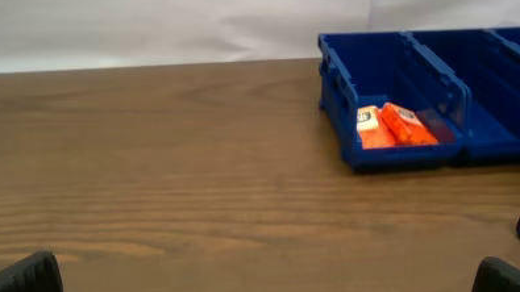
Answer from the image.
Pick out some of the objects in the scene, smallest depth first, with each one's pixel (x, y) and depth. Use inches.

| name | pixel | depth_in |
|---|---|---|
| orange candy packet | [404, 125] | 15.3 |
| orange candy packet | [373, 133] | 15.4 |

